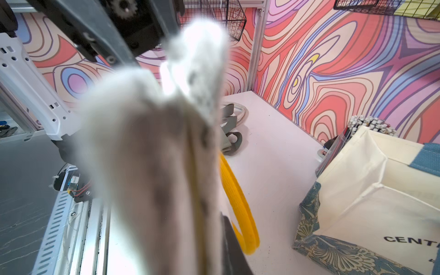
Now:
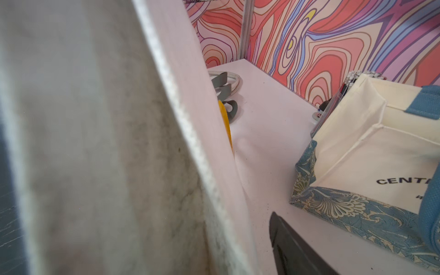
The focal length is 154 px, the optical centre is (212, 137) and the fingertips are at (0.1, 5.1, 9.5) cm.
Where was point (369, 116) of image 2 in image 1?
[371, 170]
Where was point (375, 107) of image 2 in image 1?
[376, 162]
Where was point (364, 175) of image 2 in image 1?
[370, 230]
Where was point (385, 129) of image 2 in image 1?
[386, 189]
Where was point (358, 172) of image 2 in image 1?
[363, 226]
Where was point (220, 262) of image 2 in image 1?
out of view
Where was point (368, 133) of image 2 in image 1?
[369, 191]
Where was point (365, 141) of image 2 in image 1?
[366, 198]
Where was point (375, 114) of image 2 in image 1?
[376, 168]
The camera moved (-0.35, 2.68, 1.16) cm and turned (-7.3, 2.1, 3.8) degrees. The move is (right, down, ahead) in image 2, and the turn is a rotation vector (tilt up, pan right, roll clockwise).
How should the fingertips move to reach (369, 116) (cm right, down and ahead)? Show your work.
Match in image 1: (371, 170)
Lens distortion: small, but non-square pixels can throw off triangulation
Depth by eye: about 20.9 cm
Right of the camera: about 21.4 cm
Down from the camera: about -2.6 cm
From the fingertips = (right, down, depth) - fingertips = (21.4, -2.6, 20.9) - (0.1, 5.1, 9.5) = (21.3, -7.7, 11.4) cm
Between the fingers? no
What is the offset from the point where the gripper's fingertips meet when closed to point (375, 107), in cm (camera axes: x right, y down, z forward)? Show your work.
Match in image 1: (376, 162)
Lens distortion: small, but non-square pixels can throw off triangulation
Depth by eye: about 20.6 cm
Right of the camera: about 21.8 cm
Down from the camera: about -3.7 cm
From the fingertips = (right, down, depth) - fingertips = (21.8, -3.7, 20.6) - (0.1, 5.1, 9.5) = (21.7, -8.8, 11.1) cm
Between the fingers? no
